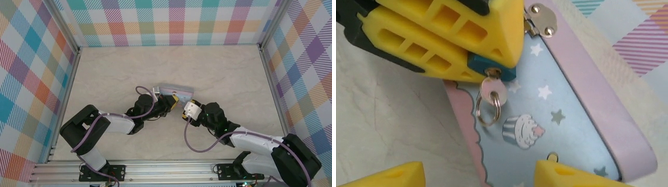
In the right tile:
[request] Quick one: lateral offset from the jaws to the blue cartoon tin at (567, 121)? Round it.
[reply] right by 0.04 metres
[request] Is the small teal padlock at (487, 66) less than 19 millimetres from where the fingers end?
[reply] no
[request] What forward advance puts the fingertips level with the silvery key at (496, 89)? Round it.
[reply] 0.03 metres
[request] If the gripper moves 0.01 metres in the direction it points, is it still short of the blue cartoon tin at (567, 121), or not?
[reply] yes
